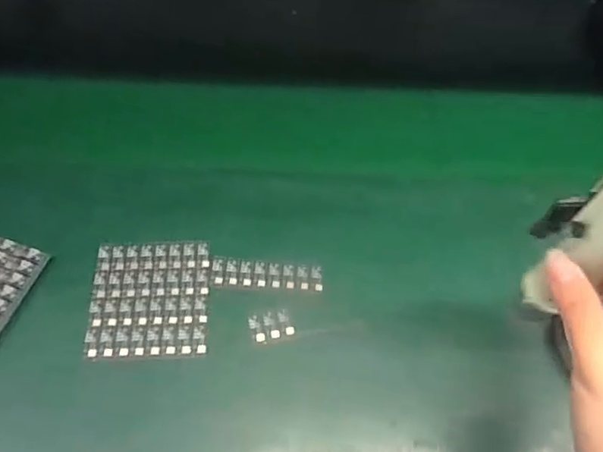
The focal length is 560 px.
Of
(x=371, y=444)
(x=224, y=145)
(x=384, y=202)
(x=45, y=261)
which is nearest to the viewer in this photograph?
(x=371, y=444)

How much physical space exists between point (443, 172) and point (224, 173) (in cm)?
21.3

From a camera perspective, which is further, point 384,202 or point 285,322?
point 384,202

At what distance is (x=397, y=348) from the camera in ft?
1.513

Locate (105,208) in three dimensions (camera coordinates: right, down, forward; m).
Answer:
(-0.178, -0.015, 0.502)

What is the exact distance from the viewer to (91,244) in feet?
1.573

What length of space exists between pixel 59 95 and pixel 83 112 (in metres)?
0.038

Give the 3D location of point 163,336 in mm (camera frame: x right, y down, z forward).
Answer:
(-110, 88, 443)

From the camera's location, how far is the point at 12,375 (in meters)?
0.423

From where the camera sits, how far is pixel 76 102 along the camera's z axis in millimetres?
577

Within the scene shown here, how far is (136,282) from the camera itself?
0.465 meters

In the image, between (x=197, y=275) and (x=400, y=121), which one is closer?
(x=197, y=275)

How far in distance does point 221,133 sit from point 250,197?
9.3 cm

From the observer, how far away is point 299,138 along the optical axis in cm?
58.9

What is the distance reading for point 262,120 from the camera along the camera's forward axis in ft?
2.004

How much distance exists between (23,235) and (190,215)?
142 mm

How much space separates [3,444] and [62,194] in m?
0.213

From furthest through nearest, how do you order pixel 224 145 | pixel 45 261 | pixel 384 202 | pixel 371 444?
1. pixel 224 145
2. pixel 384 202
3. pixel 45 261
4. pixel 371 444

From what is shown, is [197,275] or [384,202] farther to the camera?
[384,202]

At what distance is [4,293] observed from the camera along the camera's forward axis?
0.449 meters

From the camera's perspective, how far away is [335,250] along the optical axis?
0.506 metres

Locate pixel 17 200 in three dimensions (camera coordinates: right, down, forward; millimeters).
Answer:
(-252, -22, 491)

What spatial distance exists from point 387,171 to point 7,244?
348 millimetres
